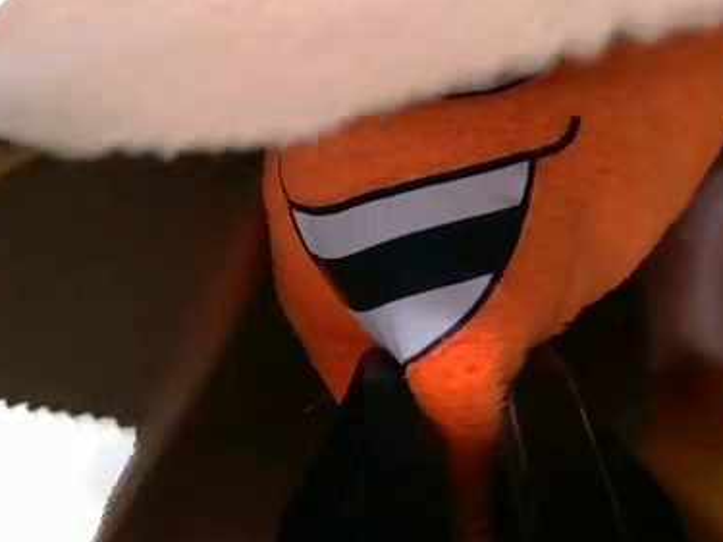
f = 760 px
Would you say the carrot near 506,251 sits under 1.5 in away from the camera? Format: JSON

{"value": false}

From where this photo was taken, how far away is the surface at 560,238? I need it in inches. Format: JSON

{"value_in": 3.1}

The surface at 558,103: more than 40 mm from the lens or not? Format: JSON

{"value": true}

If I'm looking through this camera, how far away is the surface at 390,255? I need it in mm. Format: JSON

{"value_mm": 78}

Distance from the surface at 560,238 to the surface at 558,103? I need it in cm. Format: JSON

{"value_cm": 1.4}

